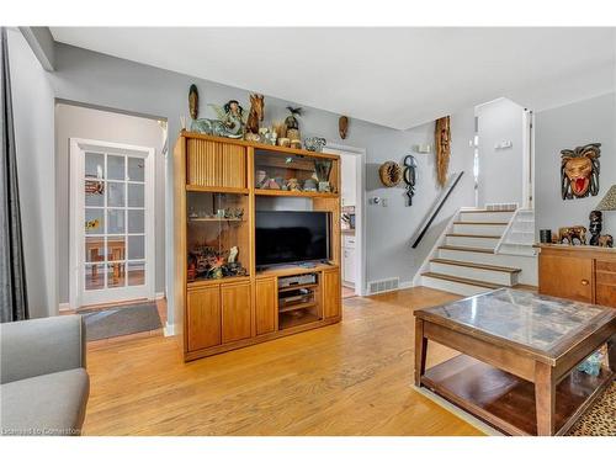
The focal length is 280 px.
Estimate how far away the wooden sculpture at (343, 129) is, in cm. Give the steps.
Endpoints: (343, 115), (343, 139)
Physical span ≈ 31.7 cm
Apparent span = 139 − 115 = 24 px
Depth = focal length × physical span / apparent span = 280 × 31.7 / 24 = 369.8 cm
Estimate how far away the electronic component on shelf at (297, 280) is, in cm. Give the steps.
Endpoints: (278, 283), (316, 278)
Physical span ≈ 39.7 cm
Apparent span = √((316 − 278)² + (283 − 278)²) = 38 px
Depth = focal length × physical span / apparent span = 280 × 39.7 / 38 = 292.5 cm
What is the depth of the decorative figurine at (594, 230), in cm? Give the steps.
Endpoints: (596, 210), (594, 246)
Physical span ≈ 38.2 cm
Apparent span = √((596 − 594)² + (246 − 210)²) = 36 px
Depth = focal length × physical span / apparent span = 280 × 38.2 / 36 = 297.1 cm
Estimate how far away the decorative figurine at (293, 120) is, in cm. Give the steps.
Endpoints: (291, 106), (287, 135)
Physical span ≈ 33.6 cm
Apparent span = √((291 − 287)² + (135 − 106)²) = 29 px
Depth = focal length × physical span / apparent span = 280 × 33.6 / 29 = 324.4 cm
